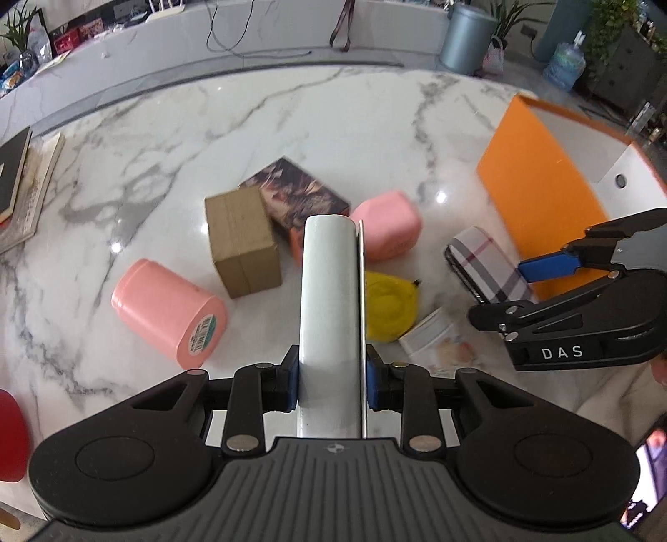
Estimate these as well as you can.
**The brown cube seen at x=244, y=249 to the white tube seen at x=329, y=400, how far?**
113 mm.

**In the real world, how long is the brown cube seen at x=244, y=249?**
78 mm.

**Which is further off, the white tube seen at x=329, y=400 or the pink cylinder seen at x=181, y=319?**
The pink cylinder.

